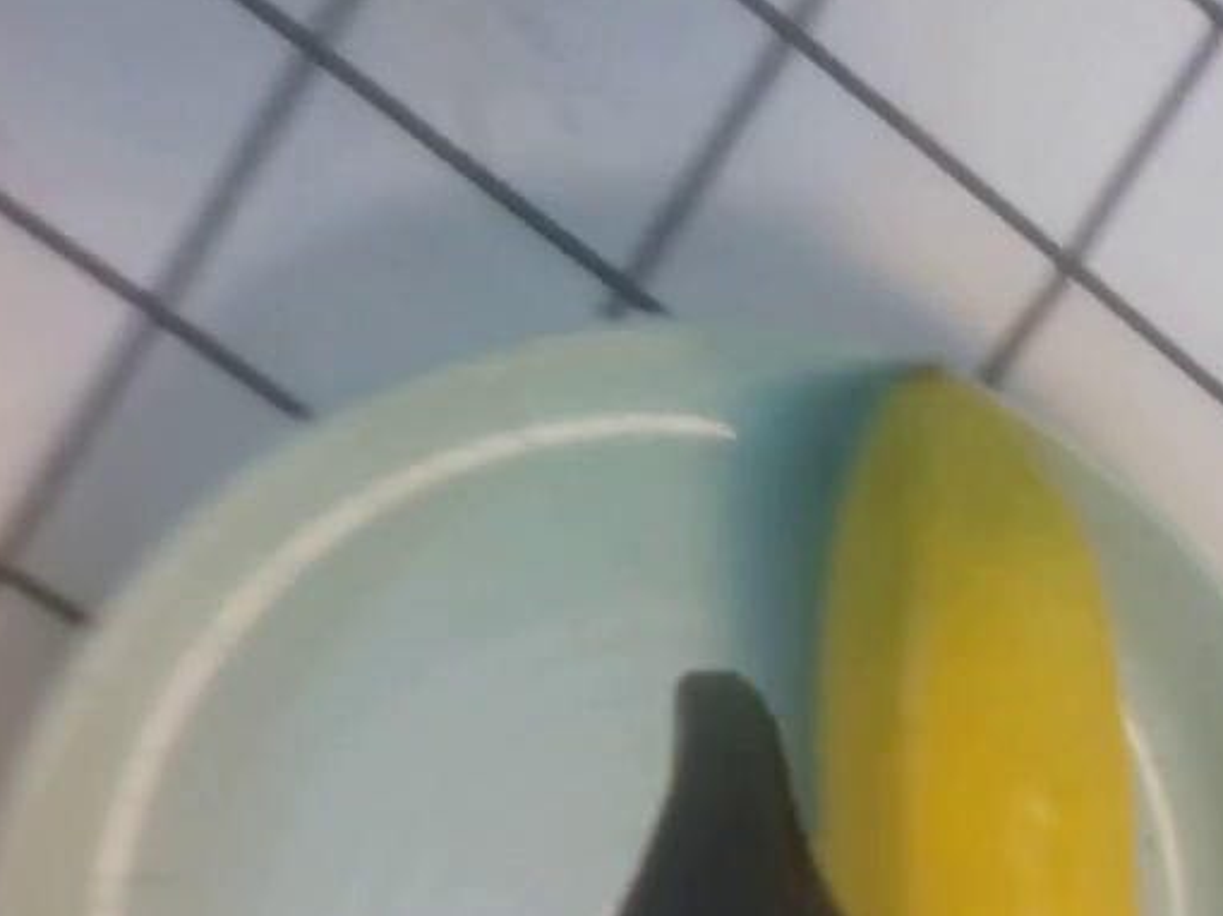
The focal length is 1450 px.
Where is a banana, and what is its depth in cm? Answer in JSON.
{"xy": [974, 821], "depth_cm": 16.8}
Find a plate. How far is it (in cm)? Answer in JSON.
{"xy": [341, 785], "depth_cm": 19.4}
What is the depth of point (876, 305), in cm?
20.1
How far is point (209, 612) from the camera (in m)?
0.19
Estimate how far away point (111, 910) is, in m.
0.19
